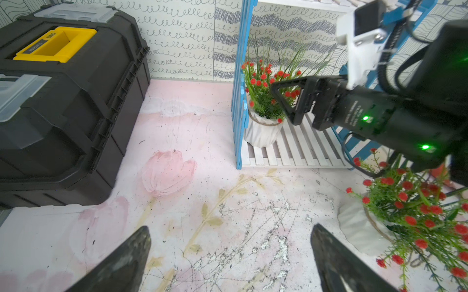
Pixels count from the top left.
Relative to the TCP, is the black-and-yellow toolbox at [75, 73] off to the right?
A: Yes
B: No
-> B
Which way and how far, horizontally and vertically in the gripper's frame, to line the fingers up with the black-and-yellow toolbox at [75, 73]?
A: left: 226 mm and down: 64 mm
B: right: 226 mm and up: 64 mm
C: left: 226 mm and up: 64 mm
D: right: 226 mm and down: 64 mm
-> C
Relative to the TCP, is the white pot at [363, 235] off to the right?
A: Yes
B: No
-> A
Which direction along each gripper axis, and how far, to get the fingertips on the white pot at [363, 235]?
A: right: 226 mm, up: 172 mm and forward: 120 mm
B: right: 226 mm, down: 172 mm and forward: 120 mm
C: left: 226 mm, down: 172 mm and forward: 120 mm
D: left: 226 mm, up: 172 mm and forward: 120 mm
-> B
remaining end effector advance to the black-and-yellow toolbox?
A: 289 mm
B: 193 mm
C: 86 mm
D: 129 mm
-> B
